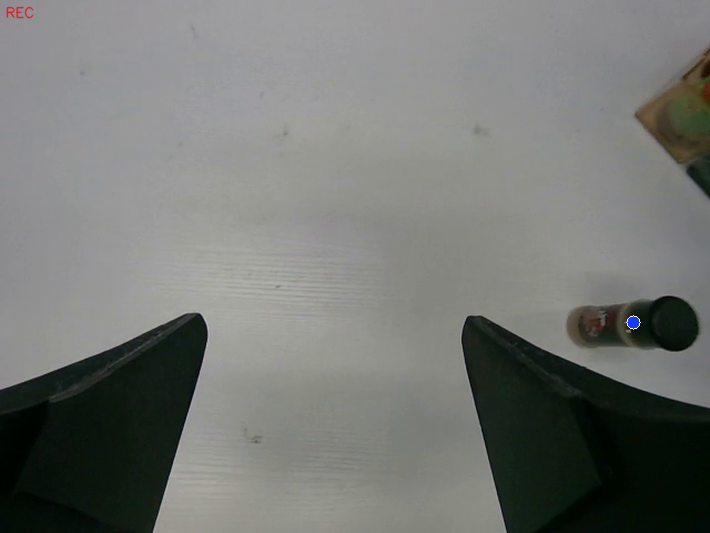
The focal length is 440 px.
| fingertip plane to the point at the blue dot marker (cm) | 10.1 |
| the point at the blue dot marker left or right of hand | right |
